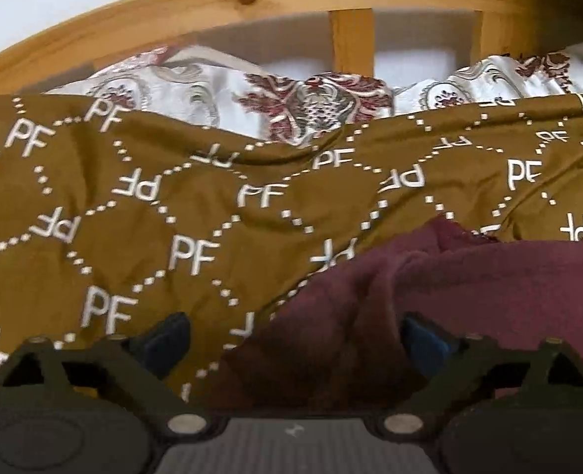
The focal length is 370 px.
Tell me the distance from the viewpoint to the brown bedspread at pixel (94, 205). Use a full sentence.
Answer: The picture puts the brown bedspread at pixel (94, 205) at a depth of 0.240 m.
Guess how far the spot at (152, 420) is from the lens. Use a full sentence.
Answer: Seen from the camera, the spot at (152, 420) lies at a depth of 0.061 m.
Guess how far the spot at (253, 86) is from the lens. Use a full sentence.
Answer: From the viewpoint of this photo, the spot at (253, 86) is 0.345 m away.
